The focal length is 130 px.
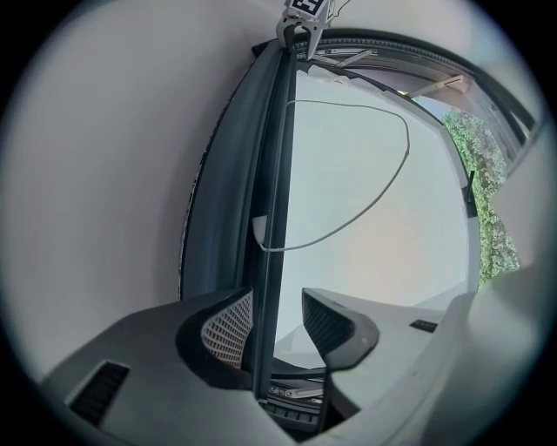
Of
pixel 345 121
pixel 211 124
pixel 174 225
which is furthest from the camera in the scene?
pixel 345 121

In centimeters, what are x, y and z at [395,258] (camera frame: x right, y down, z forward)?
(24.3, 7.5, 21.7)

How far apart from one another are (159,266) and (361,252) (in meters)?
0.33

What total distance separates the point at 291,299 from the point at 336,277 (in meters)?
0.09

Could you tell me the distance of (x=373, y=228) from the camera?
23.0 centimetres

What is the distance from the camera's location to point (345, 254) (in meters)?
0.22

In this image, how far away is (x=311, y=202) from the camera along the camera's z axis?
24.1 centimetres

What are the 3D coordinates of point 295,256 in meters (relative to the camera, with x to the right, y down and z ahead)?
(0.028, 0.060, 0.224)

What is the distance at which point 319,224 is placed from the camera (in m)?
0.23

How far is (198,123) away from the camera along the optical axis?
0.18 meters

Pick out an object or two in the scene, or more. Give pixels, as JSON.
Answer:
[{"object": "bar", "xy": [277, 174]}]

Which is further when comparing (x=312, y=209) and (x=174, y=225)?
(x=312, y=209)

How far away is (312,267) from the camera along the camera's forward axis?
220 millimetres

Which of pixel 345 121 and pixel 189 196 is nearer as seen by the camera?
pixel 189 196

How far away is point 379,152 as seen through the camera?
26.1 cm

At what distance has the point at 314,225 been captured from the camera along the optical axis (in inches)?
9.16

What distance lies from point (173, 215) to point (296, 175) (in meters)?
0.23

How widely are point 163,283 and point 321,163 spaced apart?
353 millimetres
